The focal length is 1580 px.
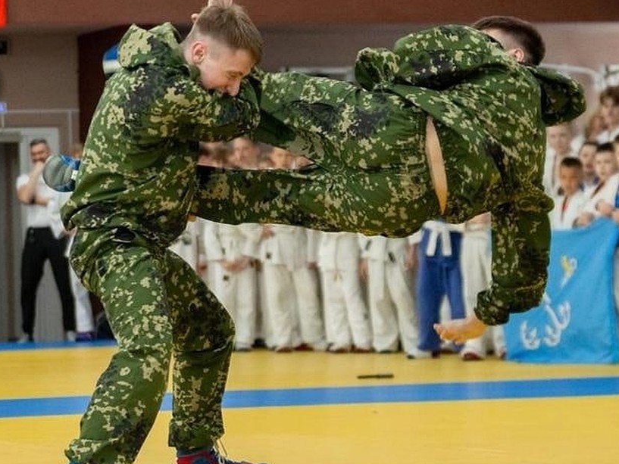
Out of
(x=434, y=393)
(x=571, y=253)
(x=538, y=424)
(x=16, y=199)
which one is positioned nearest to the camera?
(x=538, y=424)

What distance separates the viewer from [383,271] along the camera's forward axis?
12741 mm

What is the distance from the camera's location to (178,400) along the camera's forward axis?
532 centimetres

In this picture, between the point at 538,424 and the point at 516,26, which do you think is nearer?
the point at 516,26

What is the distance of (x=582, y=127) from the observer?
17.1m

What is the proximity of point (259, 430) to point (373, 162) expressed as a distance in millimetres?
2700

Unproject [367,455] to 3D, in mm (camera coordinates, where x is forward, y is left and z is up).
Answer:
(6035, -219, -850)

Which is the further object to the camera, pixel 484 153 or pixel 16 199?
pixel 16 199

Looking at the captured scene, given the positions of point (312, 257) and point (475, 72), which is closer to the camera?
point (475, 72)

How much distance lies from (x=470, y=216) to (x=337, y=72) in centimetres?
1284

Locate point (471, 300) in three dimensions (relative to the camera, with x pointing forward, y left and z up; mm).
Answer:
(11752, -1202, -511)

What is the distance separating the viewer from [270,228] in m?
13.7

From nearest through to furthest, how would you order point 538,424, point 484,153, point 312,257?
point 484,153 < point 538,424 < point 312,257

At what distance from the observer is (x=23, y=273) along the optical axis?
53.1ft

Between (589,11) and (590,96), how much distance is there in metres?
1.92

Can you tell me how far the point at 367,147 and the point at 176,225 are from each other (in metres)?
0.68

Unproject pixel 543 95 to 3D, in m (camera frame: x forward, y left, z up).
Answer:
(5.02, -0.74, 0.43)

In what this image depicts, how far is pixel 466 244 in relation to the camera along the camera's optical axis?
11825 mm

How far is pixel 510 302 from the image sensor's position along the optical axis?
5200 millimetres

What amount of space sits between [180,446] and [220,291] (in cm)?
880

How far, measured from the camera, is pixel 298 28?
16927 mm

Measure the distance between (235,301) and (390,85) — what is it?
945 centimetres

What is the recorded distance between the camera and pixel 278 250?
1374 centimetres
